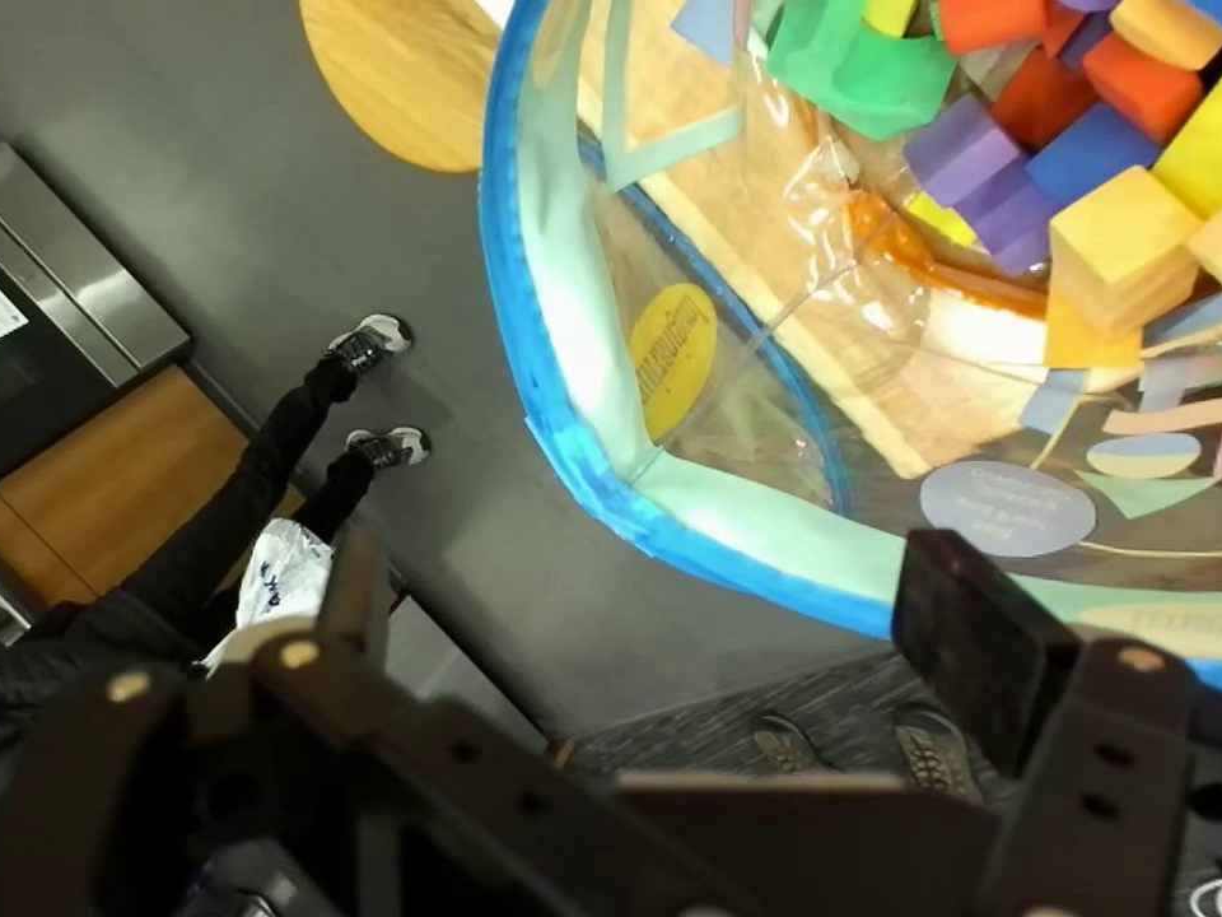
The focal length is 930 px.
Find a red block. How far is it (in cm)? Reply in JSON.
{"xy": [1153, 91], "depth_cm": 35.1}
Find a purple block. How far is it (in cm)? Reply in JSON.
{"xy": [961, 148], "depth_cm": 41.4}
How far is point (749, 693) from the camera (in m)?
2.25
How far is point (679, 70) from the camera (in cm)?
36.1
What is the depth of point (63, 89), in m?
2.42
